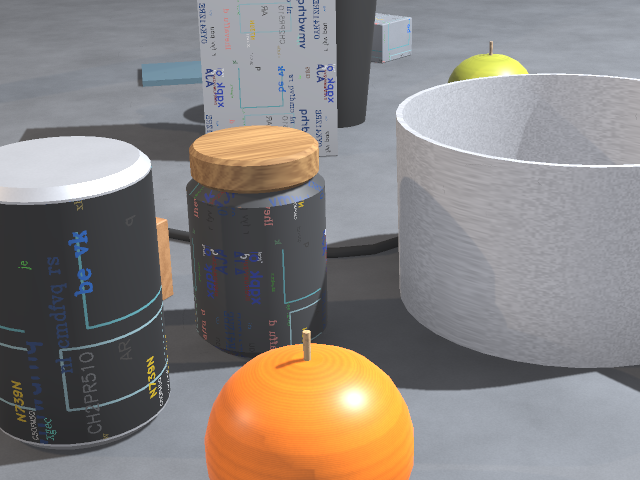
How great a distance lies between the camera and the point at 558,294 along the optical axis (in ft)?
1.50

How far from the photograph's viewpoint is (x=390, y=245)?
60.0 centimetres

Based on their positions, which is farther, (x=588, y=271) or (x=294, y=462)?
(x=588, y=271)

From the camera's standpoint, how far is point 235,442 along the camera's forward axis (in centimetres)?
33.3

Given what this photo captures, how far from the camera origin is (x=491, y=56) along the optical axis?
2.591 ft

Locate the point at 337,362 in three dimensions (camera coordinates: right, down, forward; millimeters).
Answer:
(6, 40, 346)

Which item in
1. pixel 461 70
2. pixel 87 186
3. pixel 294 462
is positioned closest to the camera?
pixel 294 462

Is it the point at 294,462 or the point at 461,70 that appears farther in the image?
the point at 461,70

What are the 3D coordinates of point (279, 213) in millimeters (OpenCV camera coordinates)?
(-18, -11, 455)

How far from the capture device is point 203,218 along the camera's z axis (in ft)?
1.52

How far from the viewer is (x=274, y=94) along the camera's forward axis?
750 millimetres

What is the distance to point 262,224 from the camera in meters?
0.46

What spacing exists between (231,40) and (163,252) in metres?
0.24

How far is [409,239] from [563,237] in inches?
3.42

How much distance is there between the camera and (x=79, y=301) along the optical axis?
0.39 meters

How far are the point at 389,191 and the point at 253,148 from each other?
0.24 meters

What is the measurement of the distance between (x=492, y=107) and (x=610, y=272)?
0.17m
